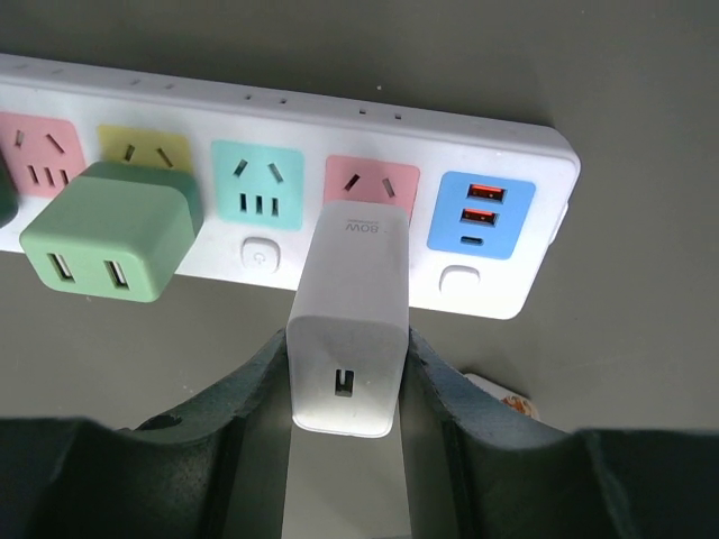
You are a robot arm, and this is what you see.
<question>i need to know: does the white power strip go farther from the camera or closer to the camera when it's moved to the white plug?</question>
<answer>closer</answer>
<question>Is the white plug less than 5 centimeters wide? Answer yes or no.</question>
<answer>yes</answer>
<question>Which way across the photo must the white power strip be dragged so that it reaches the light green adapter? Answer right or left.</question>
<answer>left</answer>
